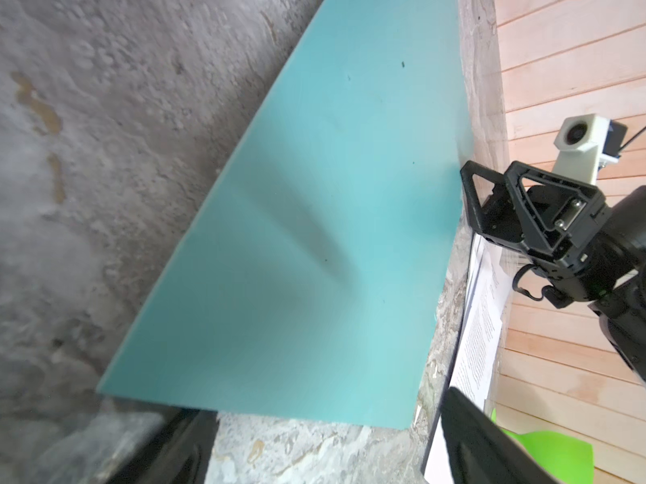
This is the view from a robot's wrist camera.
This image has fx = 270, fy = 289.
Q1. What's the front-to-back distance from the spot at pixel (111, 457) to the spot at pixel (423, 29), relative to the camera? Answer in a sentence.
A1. Depth-wise, the spot at pixel (423, 29) exceeds the spot at pixel (111, 457) by 0.115 m.

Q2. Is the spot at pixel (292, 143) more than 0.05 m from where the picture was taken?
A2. Yes

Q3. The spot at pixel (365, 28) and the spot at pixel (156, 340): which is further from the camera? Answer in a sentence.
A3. Of the pair the spot at pixel (365, 28) and the spot at pixel (156, 340), the one farther out is the spot at pixel (365, 28).

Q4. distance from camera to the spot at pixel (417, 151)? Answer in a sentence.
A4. Looking through the camera, the spot at pixel (417, 151) is about 0.200 m away.

